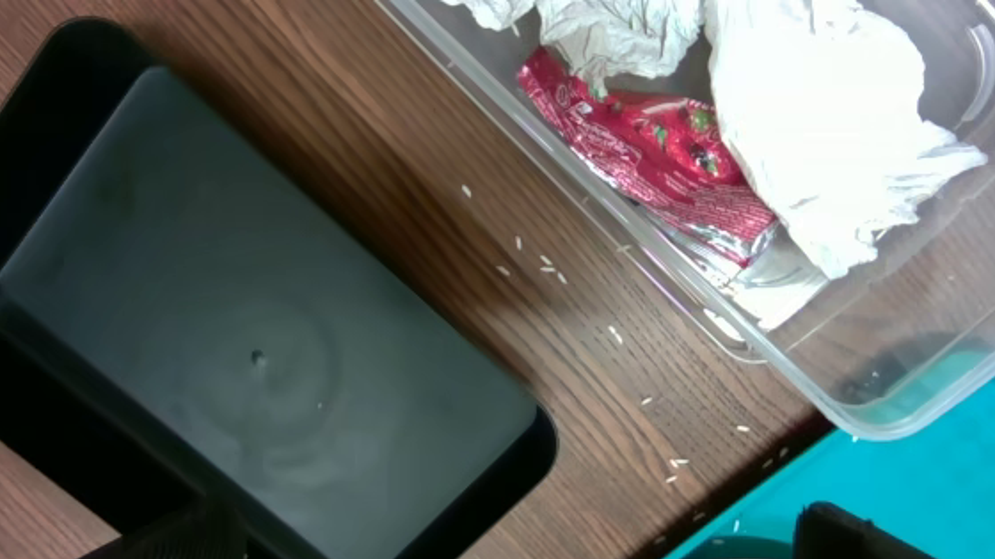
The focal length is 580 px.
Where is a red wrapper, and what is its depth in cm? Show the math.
Position in the image: (644, 135)
Endpoints: (531, 57), (775, 223)
Size in pixels = √((775 − 531)² + (223 − 57)²) = 295 px
Physical size ≈ 12.0 cm
Depth = focal length × physical size ÷ size in pixels = 580 × 12.0 ÷ 295 = 23.6 cm
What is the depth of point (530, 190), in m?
0.270
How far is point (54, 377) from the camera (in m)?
0.296
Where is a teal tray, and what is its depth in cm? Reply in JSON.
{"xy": [971, 488], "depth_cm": 28.9}
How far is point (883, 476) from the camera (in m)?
0.290
